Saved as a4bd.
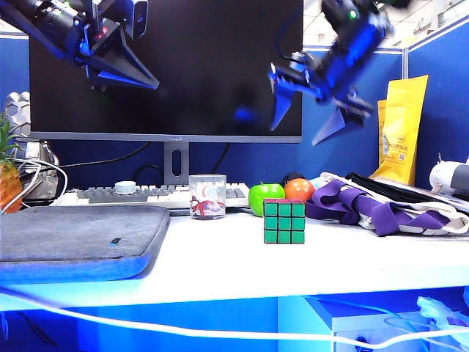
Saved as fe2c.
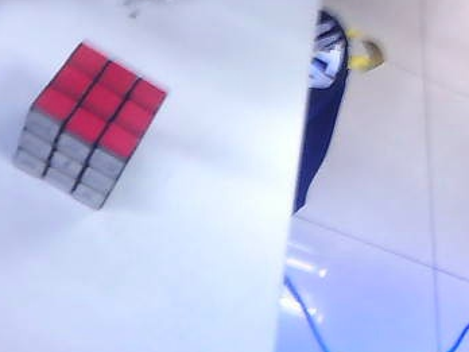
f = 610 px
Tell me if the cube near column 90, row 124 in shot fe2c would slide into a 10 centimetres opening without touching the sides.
Yep.
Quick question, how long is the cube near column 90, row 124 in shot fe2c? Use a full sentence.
From one end to the other, the cube near column 90, row 124 in shot fe2c is roughly 8.0 centimetres.
